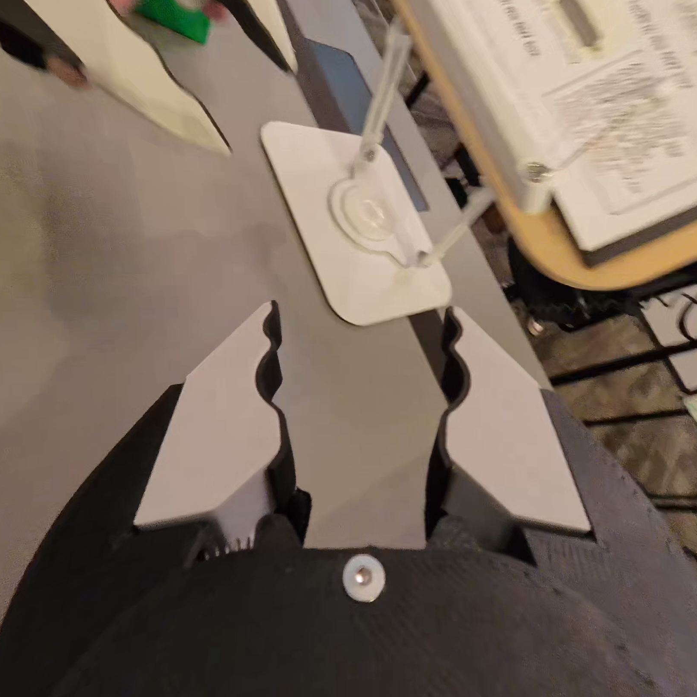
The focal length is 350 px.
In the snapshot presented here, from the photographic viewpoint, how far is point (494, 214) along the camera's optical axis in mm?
2536

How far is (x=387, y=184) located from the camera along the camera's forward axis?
0.397 metres

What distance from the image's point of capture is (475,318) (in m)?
0.406

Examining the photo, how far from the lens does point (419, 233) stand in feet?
1.301

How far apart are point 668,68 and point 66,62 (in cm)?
29.2

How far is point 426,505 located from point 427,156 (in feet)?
1.458

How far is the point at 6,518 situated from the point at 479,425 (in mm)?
223

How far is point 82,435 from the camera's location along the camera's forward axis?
0.197 metres

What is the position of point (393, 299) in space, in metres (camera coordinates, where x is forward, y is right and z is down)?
(0.342, 0.048, -0.050)

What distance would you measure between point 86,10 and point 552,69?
22.8 centimetres

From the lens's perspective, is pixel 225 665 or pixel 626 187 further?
pixel 626 187

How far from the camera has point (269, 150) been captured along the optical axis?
0.327m

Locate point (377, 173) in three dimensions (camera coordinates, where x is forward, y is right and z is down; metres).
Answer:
(0.394, 0.037, -0.203)

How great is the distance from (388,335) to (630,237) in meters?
0.193

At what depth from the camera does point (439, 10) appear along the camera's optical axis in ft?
0.624

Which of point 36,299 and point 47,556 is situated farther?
point 36,299

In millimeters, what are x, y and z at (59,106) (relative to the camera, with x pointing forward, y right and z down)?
(249, -202, -171)

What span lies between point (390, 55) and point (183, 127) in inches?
8.21

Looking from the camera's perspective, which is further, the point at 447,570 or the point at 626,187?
the point at 626,187

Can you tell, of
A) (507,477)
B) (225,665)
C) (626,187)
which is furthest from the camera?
(626,187)

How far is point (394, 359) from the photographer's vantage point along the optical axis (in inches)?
12.71

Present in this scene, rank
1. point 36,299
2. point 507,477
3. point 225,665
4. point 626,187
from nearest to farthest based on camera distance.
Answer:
point 225,665 → point 507,477 → point 626,187 → point 36,299

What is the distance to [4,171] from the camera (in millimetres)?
220
